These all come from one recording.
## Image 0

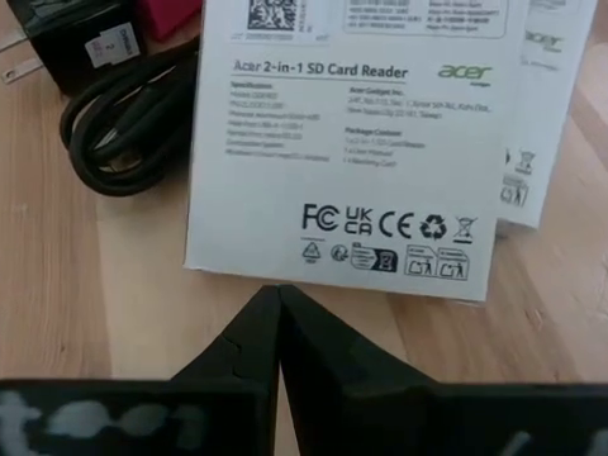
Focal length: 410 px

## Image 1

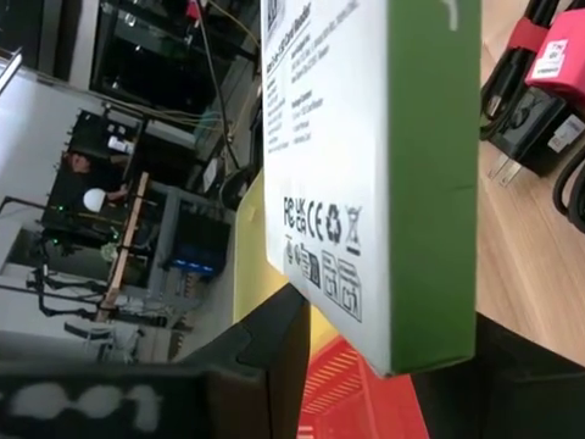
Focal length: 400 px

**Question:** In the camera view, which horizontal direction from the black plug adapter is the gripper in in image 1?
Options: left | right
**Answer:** left

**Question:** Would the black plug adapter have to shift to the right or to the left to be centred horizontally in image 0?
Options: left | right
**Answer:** right

